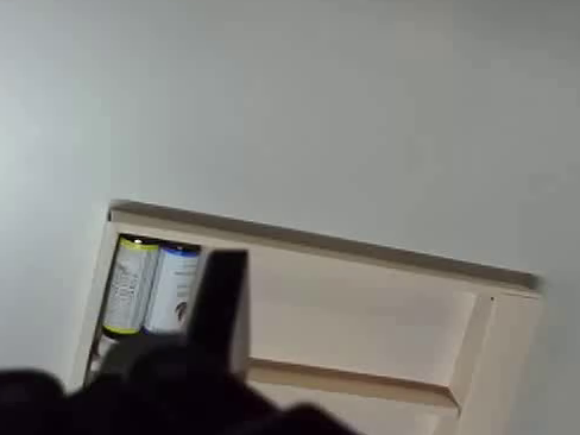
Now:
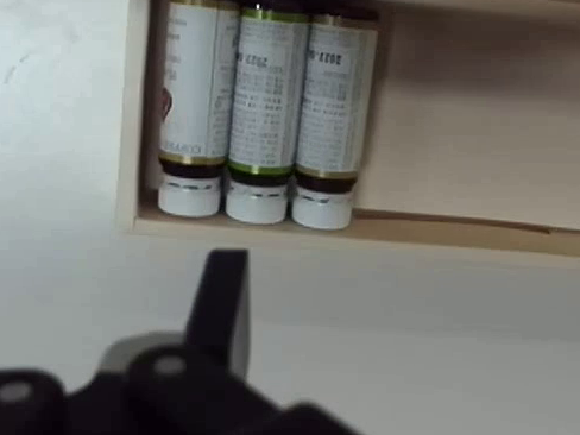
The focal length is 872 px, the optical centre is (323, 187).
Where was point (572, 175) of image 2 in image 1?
out of view
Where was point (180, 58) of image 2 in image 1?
hidden
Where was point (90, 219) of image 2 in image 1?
out of view
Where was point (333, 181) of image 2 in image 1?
out of view
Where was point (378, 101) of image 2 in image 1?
hidden
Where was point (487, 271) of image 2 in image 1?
out of view
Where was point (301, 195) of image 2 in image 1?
out of view
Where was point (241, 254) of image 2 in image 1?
on the gripper
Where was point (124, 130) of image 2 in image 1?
out of view
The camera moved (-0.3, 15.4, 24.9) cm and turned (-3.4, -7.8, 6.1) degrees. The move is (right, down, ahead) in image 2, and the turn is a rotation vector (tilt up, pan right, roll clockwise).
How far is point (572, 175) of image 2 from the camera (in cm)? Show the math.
In image 1: out of view, so can't triangulate
Estimated depth ≈ 34.2 cm
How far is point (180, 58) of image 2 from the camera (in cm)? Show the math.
In image 1: hidden, so can't triangulate
Estimated depth ≈ 28.6 cm
